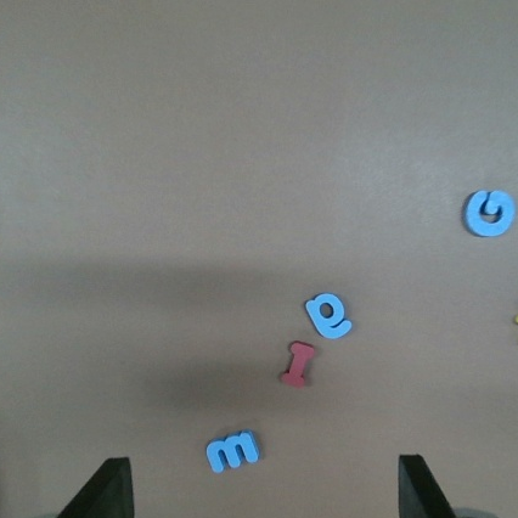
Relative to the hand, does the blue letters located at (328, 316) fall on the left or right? right
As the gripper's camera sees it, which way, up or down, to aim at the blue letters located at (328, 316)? up
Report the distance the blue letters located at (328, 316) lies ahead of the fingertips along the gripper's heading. 174 millimeters
